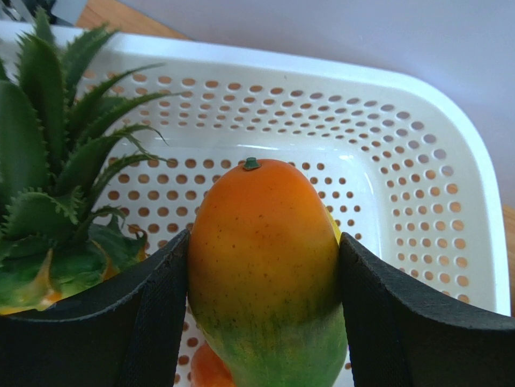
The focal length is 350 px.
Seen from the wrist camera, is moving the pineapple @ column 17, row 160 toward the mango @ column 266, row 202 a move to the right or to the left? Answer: right
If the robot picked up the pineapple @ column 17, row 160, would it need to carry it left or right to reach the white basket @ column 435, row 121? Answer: right
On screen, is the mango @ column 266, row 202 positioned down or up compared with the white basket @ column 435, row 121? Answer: down
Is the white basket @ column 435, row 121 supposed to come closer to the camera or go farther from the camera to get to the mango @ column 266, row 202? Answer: closer
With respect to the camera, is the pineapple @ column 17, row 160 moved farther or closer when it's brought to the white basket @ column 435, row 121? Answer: farther
